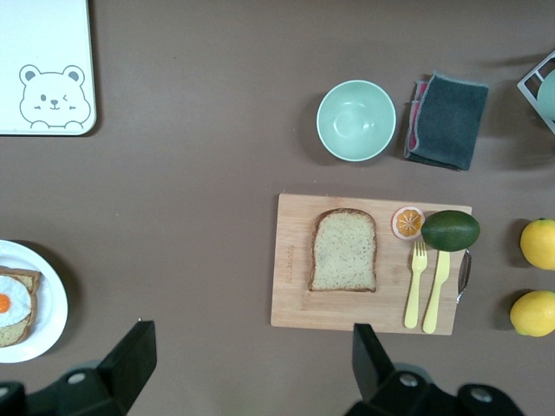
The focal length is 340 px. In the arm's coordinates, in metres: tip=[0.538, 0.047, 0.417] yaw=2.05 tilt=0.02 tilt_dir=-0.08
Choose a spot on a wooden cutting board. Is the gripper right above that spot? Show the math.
Wooden cutting board: at (297, 307)
Going straight down, the gripper lands at: (273, 212)
Gap right in the image ≈ 0.042 m
Gap up in the image ≈ -0.169 m
Image right, in the arm's axes = (cos(yaw), sin(yaw)) = (cos(2.05), sin(2.05)) = (-0.461, 0.887)
Image up, in the arm's axes = (-sin(yaw), cos(yaw)) = (-0.887, -0.461)
Move = gap right · image right + gap up · image up = 0.042 · (-0.461, 0.887) + (-0.169) · (-0.887, -0.461) = (0.131, 0.115) m
New position = tip + move = (0.538, 0.047) + (0.131, 0.115) = (0.669, 0.162) m
Length of the move = √(0.131² + 0.115²) = 0.174 m
Lined up (within 0.02 m)? 0.174 ≥ 0.02, so no
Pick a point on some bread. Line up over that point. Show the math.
Bread: at (343, 240)
Going straight down, the gripper lands at: (273, 212)
Gap right in the image ≈ 0.120 m
Gap up in the image ≈ -0.047 m
Image right, in the arm's axes = (cos(yaw), sin(yaw)) = (cos(2.05), sin(2.05)) = (-0.461, 0.887)
Image up, in the arm's axes = (-sin(yaw), cos(yaw)) = (-0.887, -0.461)
Move = gap right · image right + gap up · image up = 0.120 · (-0.461, 0.887) + (-0.047) · (-0.887, -0.461) = (-0.014, 0.128) m
New position = tip + move = (0.538, 0.047) + (-0.014, 0.128) = (0.524, 0.175) m
Length of the move = √((-0.014)² + 0.128²) = 0.129 m
Lined up to begin with (within 0.02 m)? 0.129 ≥ 0.02, so no
